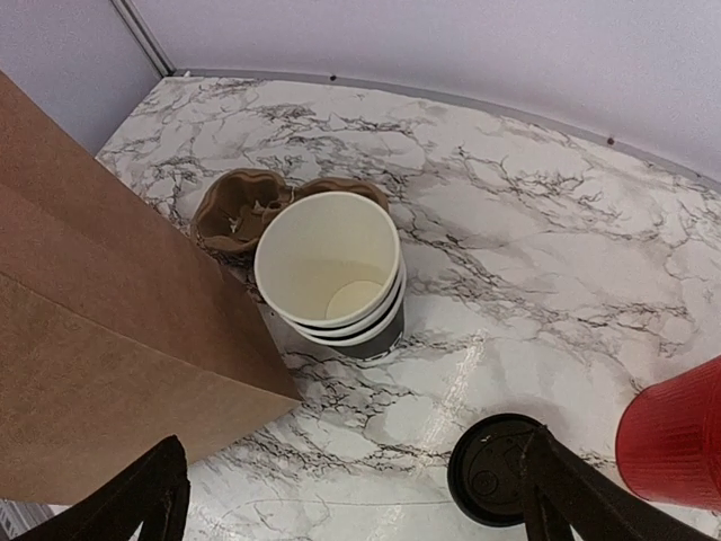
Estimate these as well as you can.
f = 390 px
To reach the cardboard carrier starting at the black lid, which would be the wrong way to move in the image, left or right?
right

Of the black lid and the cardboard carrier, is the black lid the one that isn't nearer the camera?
yes

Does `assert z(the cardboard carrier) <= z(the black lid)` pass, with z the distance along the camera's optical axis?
yes

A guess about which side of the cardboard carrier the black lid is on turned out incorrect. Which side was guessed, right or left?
left

